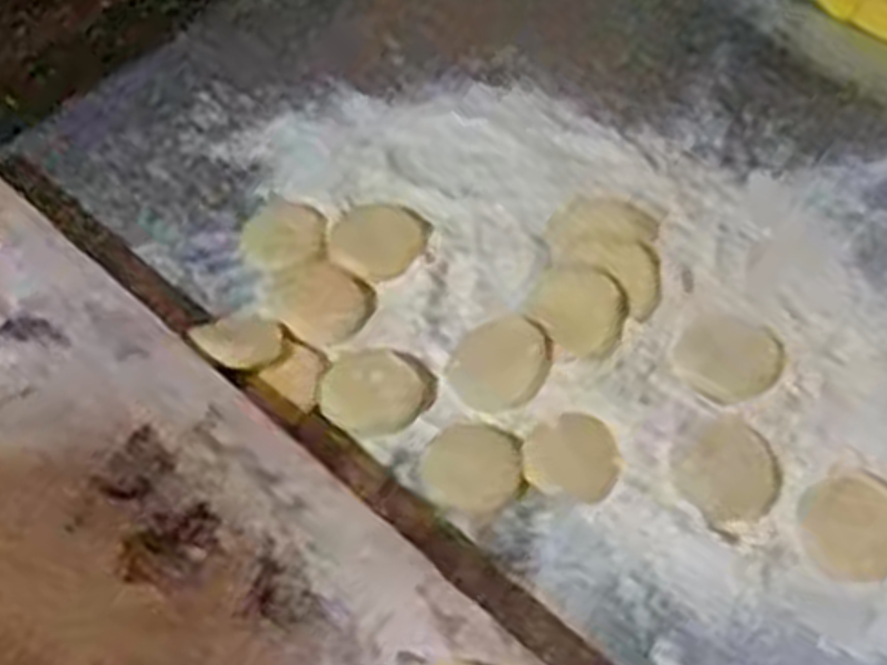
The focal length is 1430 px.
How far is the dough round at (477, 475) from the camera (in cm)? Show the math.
Edges: (417, 469), (523, 469)
Physical size ≈ 4.7 cm
Size in the image = 523 − 417 = 106 px
Depth = focal length × physical size / size in the image = 1430 × 4.7 / 106 = 63.4 cm
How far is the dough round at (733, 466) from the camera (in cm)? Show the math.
Edges: (726, 416), (726, 529)
Physical size ≈ 4.9 cm
Size in the image = 529 − 416 = 113 px
Depth = focal length × physical size / size in the image = 1430 × 4.9 / 113 = 62.0 cm
